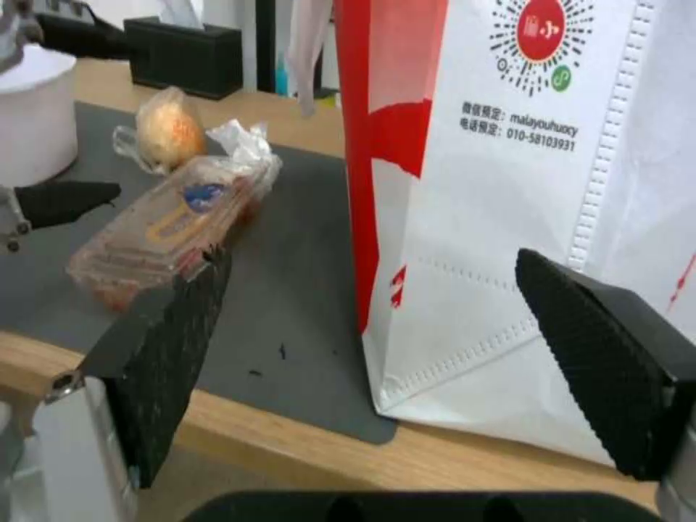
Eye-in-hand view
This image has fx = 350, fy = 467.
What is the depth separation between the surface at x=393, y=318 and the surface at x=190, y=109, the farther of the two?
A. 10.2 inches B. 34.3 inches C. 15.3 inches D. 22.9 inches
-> A
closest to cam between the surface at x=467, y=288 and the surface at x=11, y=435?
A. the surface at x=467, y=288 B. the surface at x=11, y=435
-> B
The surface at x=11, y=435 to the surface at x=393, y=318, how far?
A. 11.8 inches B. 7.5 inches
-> B
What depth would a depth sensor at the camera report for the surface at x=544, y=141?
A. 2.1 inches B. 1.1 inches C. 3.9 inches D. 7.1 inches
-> D
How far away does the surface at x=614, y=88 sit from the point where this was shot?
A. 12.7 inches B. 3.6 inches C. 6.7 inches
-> C
